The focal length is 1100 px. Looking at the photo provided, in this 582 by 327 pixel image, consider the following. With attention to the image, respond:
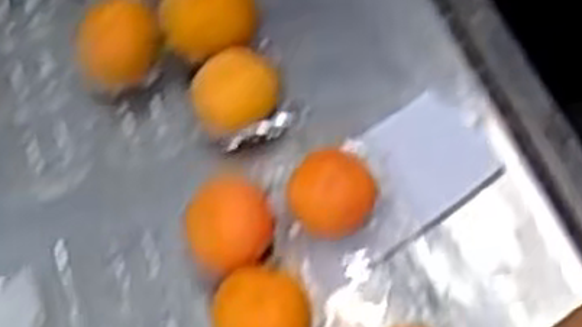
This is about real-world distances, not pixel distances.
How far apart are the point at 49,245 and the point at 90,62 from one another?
107mm

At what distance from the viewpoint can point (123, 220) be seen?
1.970 feet

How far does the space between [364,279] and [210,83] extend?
0.451 feet

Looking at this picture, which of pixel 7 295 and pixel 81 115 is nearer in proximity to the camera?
pixel 7 295

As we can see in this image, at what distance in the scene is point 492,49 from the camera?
60.6 cm

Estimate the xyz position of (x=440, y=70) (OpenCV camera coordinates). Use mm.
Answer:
(88, -55, 639)

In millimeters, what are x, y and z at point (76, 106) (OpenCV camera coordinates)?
(-122, -33, 637)

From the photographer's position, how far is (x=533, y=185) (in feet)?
1.94

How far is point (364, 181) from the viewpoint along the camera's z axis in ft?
1.87

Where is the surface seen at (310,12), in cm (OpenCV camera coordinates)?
(1.2, -9.4, 68.1)

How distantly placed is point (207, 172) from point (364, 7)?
0.15m

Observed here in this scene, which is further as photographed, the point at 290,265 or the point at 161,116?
the point at 161,116

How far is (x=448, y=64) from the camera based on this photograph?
0.64m

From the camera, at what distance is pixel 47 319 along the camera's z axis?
1.869 ft

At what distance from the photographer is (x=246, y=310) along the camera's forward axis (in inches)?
20.62

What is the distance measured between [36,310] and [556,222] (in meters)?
0.28

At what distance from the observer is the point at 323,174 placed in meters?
0.57

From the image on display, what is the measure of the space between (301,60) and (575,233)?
192 mm

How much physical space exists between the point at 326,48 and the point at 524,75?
12.7cm

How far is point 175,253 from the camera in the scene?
590 millimetres
